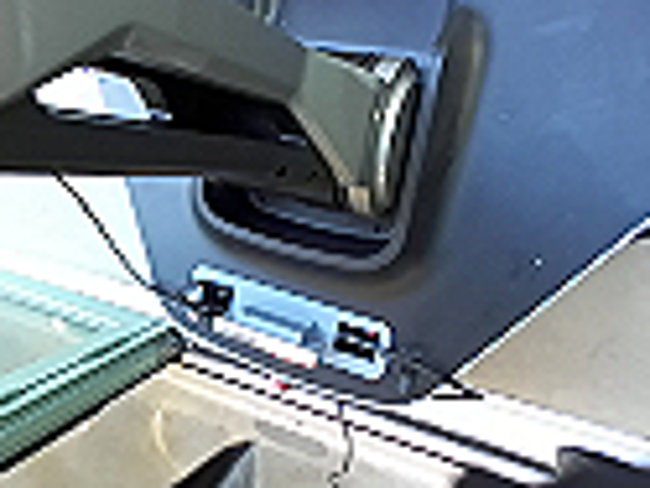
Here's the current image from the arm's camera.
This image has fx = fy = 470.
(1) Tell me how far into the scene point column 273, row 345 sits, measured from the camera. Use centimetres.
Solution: 46.1
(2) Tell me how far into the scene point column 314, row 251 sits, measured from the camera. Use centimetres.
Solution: 43.4
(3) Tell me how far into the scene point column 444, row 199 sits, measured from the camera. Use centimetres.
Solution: 39.4
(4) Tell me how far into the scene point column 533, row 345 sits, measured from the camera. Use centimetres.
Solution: 66.8
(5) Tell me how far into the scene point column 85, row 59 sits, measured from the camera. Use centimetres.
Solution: 14.6
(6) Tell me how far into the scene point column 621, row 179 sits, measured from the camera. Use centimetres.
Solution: 34.8
